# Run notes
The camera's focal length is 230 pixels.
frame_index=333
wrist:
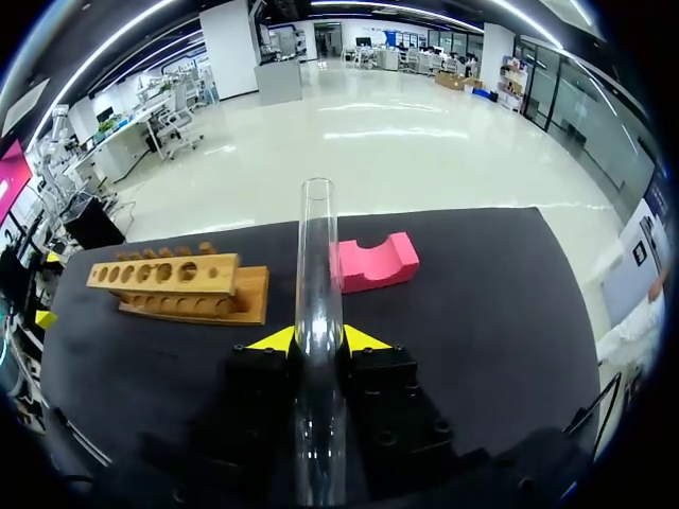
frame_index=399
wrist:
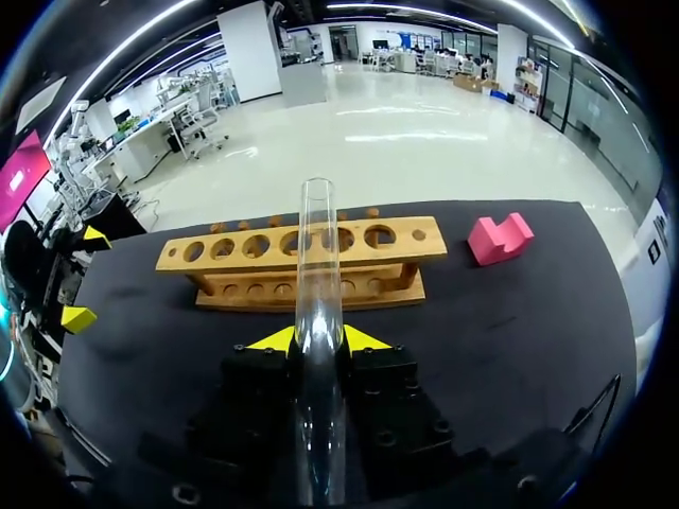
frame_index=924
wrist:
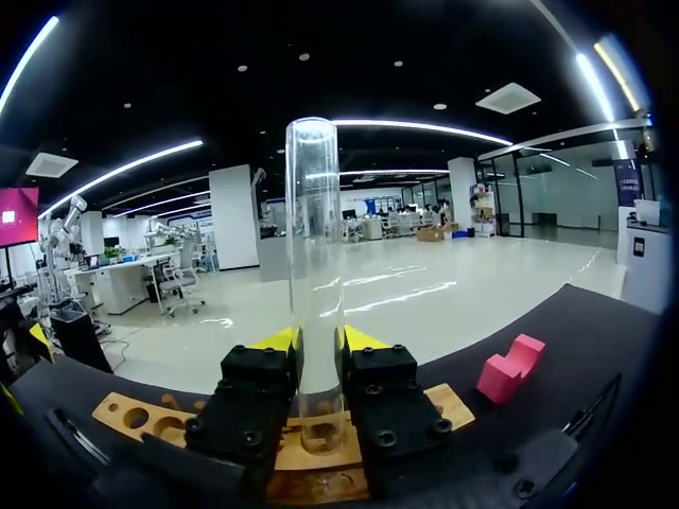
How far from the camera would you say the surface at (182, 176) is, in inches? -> 170.3 inches.
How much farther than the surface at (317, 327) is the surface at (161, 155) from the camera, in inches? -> 117.6 inches.
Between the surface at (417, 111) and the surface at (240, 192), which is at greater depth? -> The surface at (240, 192).
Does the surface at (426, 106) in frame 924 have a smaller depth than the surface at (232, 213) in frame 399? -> Nope.
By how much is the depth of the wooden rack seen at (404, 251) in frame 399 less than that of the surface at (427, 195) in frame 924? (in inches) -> 210.0 inches.
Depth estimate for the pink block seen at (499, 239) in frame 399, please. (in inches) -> 7.4 inches.
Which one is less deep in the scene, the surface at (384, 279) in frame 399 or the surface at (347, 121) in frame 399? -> The surface at (384, 279) in frame 399.
